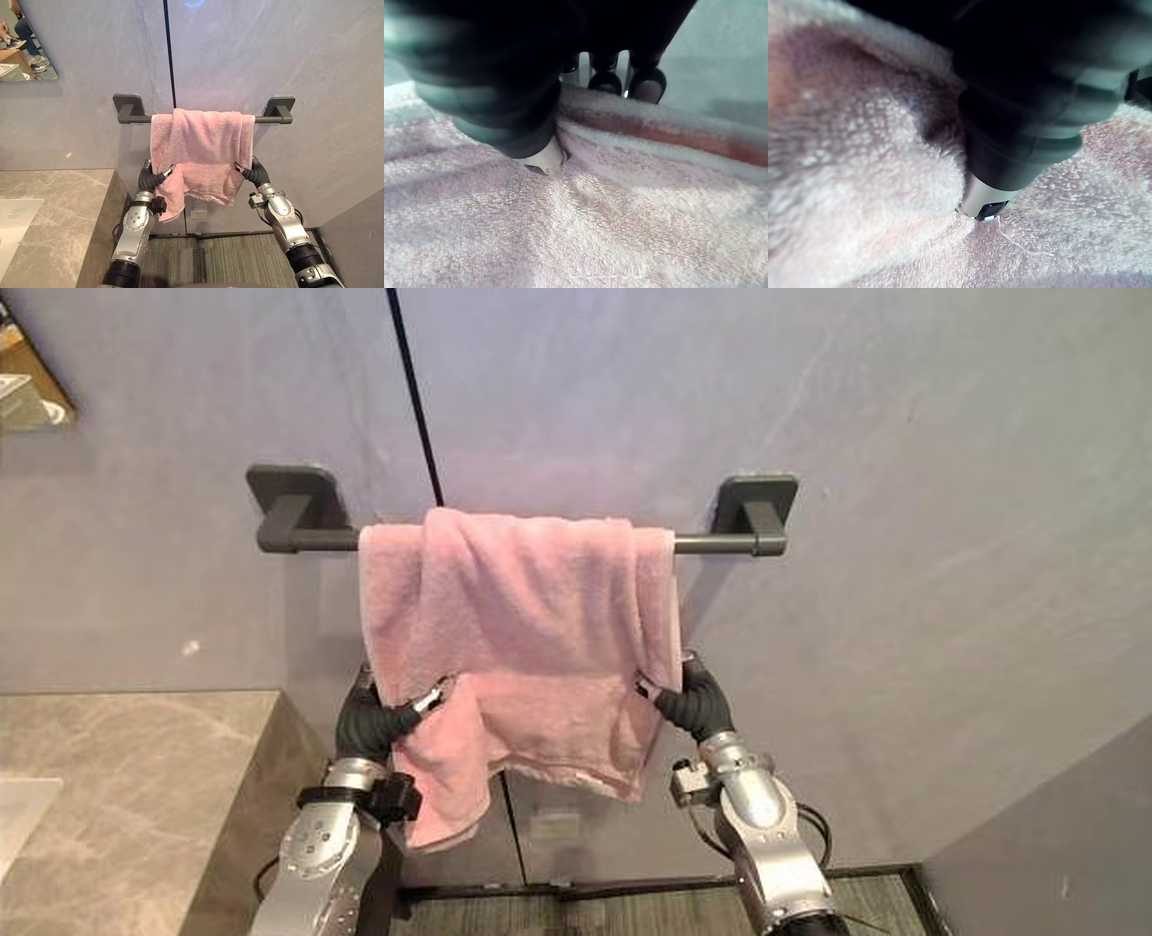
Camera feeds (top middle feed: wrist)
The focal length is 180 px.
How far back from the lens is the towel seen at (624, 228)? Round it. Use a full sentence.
The camera sees the towel seen at (624, 228) at a depth of 0.11m.
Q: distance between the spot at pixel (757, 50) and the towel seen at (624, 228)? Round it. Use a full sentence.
Going straight from the spot at pixel (757, 50) to the towel seen at (624, 228) covers 0.16m.
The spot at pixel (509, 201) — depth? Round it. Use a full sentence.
In camera coordinates, the spot at pixel (509, 201) has a depth of 0.11m.
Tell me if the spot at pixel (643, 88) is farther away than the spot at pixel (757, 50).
no
